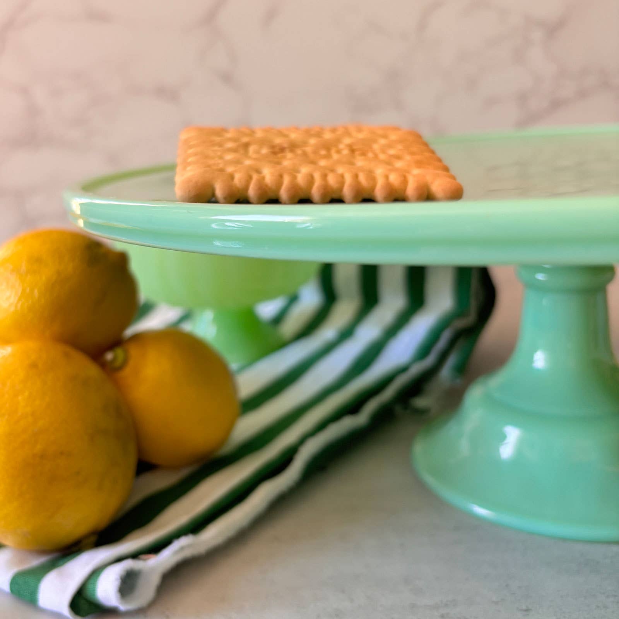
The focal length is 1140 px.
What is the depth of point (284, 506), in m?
0.480
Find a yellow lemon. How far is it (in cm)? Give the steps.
Pixel: (174, 395)
Edge pixels: (139, 334), (209, 455)
Size in pixels = sqrt((209 - 139)**2 + (455 - 334)**2) = 140 px
Actual size ~ 5.8 cm
Distance from the camera = focal length * actual size / size in pixels = 1140 * 5.8 / 140 = 47.2 cm
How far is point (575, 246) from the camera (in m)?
0.325
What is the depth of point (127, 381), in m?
0.469
